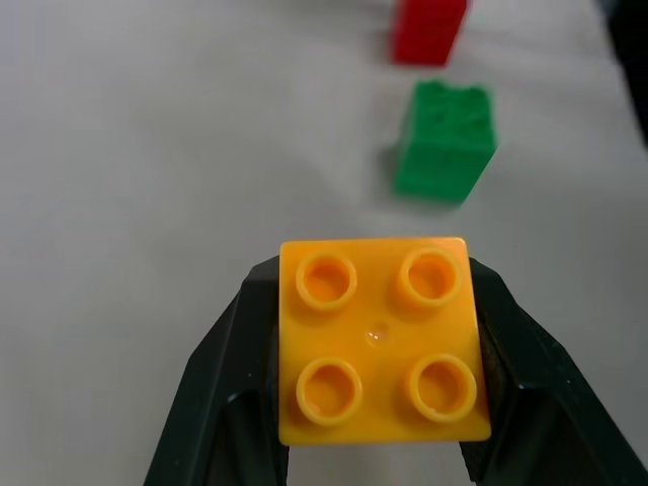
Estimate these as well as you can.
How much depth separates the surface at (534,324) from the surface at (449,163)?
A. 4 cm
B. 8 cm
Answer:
B
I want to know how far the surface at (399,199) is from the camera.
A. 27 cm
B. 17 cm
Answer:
B
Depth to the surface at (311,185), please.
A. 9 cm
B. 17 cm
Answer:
B
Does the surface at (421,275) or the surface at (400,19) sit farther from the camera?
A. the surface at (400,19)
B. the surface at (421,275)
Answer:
A
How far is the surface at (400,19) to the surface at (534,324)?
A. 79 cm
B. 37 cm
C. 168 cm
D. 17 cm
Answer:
D
